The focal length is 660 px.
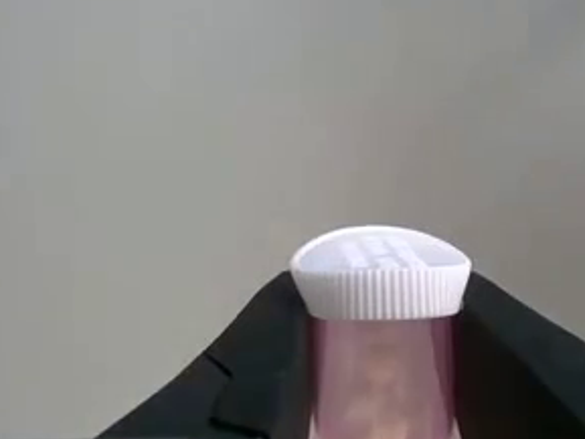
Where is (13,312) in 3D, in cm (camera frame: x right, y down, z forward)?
(-12.1, 4.0, 29.5)

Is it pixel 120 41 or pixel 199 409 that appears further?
pixel 120 41

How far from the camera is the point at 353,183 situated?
28.7 cm

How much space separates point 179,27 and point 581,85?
190 millimetres

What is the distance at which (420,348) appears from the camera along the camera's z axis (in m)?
0.095

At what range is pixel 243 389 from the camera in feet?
0.221

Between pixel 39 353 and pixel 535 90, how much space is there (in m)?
0.244

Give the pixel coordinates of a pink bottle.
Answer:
(379,423)

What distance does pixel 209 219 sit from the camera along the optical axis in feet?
0.960

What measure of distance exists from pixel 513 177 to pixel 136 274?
168 mm

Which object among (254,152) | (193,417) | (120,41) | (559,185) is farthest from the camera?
(120,41)

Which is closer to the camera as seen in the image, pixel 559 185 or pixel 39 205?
pixel 559 185

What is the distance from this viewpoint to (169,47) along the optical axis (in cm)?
31.7

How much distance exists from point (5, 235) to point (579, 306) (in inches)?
9.88

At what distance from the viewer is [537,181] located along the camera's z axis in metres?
0.276

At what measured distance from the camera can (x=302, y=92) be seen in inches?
11.87

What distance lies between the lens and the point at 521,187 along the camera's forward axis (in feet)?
0.907

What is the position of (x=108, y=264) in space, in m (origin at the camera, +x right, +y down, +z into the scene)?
(-0.080, 0.019, 0.294)
